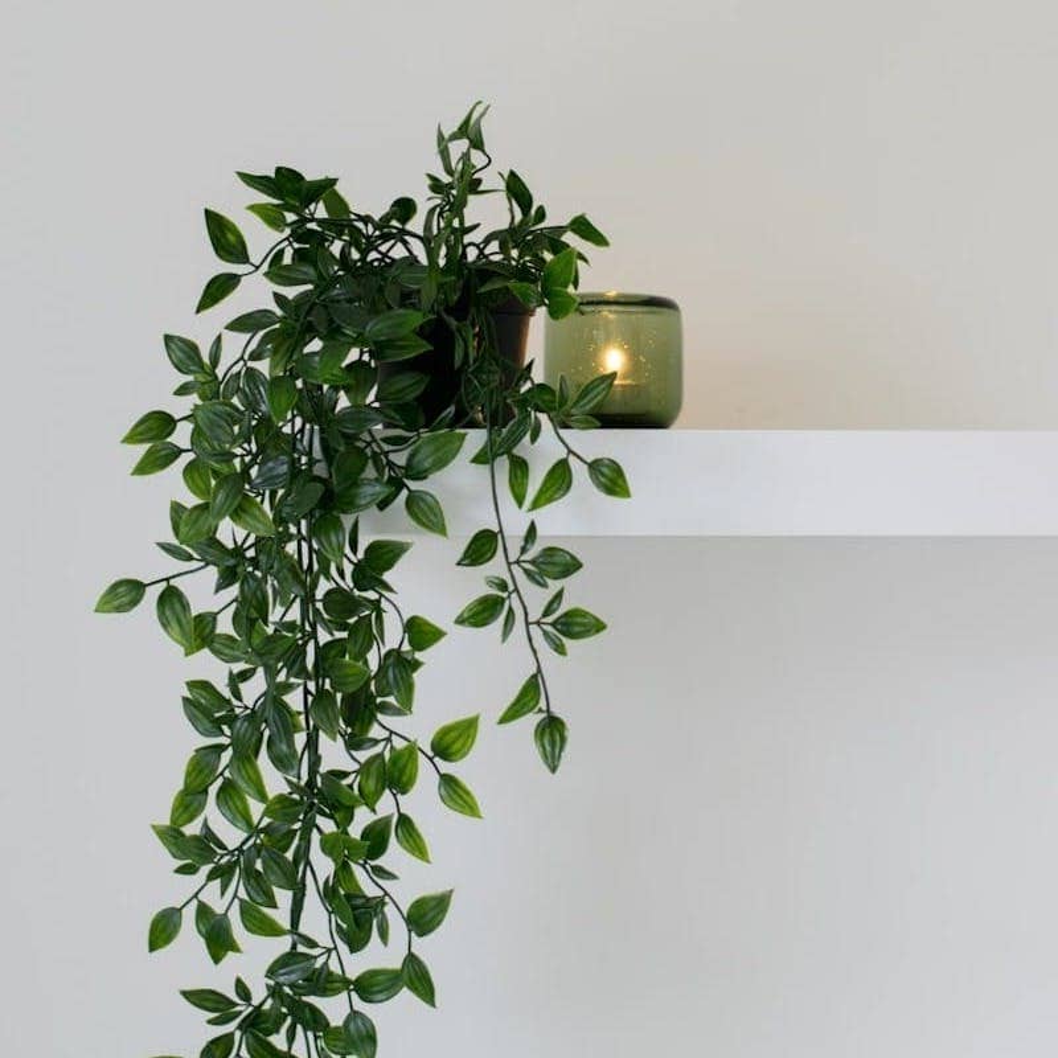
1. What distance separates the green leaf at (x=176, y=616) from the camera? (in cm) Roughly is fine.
Around 119 cm.
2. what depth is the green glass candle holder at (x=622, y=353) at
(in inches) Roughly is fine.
51 in, roughly.
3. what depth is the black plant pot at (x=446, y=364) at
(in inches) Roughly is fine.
The depth is 49 in.
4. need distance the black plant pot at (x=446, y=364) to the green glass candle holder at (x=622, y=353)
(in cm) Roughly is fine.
About 13 cm apart.
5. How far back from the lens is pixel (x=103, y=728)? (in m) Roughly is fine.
Depth: 1.55 m.
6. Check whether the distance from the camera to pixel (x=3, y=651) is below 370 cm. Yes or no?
yes
